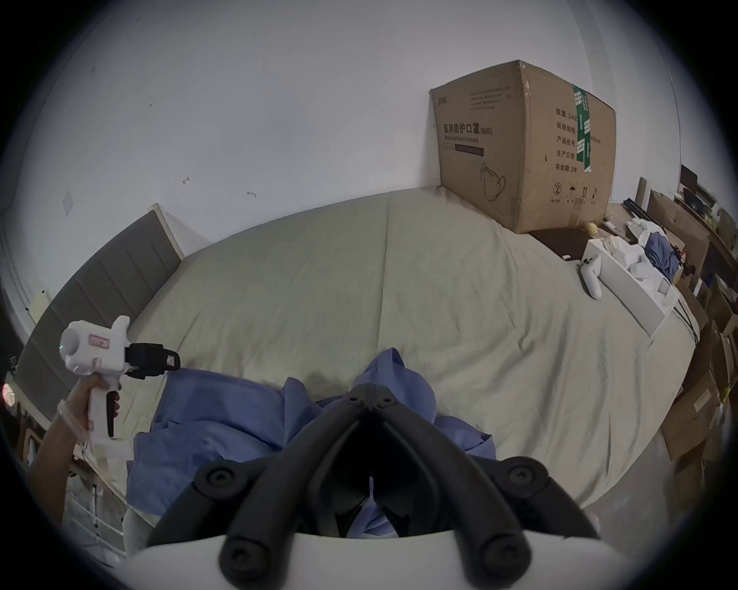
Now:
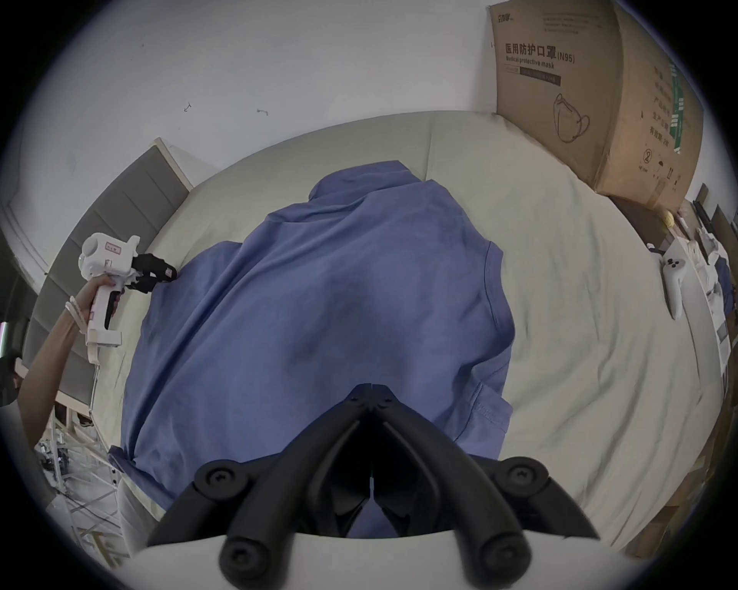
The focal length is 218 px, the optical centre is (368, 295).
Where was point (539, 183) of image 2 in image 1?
[468, 240]
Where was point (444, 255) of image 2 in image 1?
[401, 298]
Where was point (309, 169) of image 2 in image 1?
[299, 248]
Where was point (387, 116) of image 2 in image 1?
[353, 199]
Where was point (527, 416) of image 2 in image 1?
[469, 375]
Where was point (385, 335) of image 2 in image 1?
[371, 345]
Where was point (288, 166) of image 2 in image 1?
[280, 245]
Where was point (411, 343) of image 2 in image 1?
[387, 347]
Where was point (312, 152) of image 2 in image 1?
[298, 233]
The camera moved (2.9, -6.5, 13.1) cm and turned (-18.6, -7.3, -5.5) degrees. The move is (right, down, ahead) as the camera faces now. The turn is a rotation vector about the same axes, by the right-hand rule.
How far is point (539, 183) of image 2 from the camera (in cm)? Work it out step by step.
In image 1: (468, 240)
Lens distortion: too large to triangulate
Depth by eye ≈ 27.6 cm
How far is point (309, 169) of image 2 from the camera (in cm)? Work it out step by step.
In image 1: (299, 248)
Lens distortion: too large to triangulate
Depth by eye ≈ 44.3 cm
